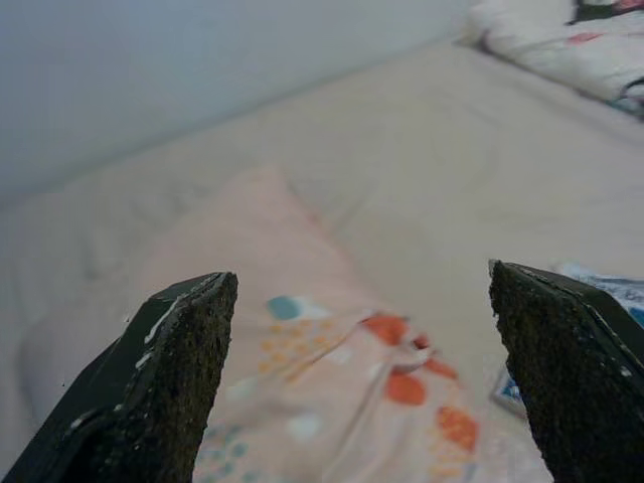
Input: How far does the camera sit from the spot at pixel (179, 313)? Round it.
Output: ~7cm
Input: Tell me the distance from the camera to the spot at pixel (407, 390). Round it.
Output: ~28cm
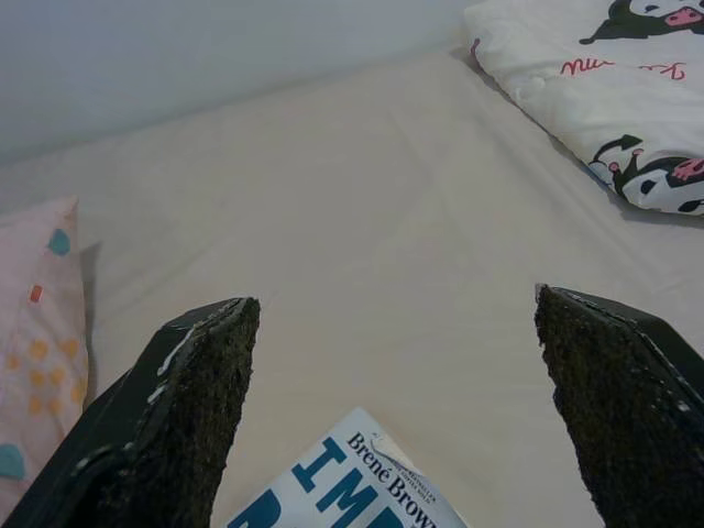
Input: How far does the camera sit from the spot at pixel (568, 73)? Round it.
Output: ~60cm
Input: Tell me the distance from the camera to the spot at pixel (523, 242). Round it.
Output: ~48cm
